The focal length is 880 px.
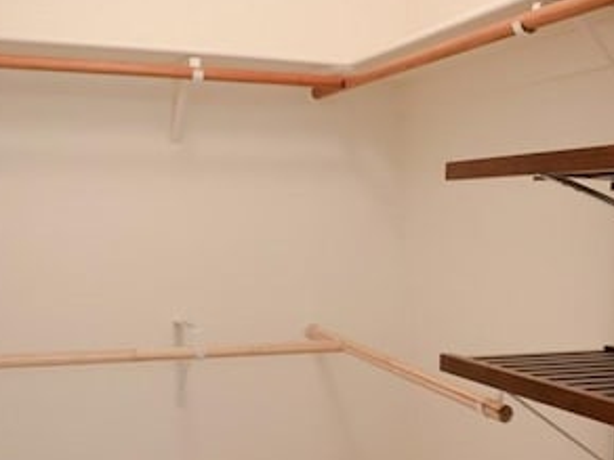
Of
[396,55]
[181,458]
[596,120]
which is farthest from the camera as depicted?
[181,458]

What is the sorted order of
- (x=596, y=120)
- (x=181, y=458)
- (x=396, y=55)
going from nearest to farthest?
(x=596, y=120)
(x=396, y=55)
(x=181, y=458)

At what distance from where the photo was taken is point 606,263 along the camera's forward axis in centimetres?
179

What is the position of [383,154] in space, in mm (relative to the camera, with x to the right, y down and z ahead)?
(244, -237, 2797)

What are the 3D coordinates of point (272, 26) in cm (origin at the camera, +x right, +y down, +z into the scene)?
(-10, -60, 269)

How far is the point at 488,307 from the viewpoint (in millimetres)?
2283

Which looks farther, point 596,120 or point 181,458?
point 181,458

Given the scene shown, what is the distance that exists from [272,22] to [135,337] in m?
1.00

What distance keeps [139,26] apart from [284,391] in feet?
3.73

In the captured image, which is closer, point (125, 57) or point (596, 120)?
point (596, 120)

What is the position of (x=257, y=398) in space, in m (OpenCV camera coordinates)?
(-0.15, 0.51, 2.69)

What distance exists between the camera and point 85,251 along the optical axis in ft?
8.31

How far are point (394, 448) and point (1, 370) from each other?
46.8 inches

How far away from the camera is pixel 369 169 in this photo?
2781 millimetres

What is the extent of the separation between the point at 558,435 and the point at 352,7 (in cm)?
148

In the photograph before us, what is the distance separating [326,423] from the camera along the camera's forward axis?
275 cm

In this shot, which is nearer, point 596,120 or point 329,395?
point 596,120

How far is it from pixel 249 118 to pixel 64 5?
0.57 m

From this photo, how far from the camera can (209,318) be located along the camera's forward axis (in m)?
2.63

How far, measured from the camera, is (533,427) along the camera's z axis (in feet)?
6.73

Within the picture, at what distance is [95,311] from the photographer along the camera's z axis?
2539 mm

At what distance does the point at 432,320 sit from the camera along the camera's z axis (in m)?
2.63

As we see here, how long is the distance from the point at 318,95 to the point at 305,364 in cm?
82
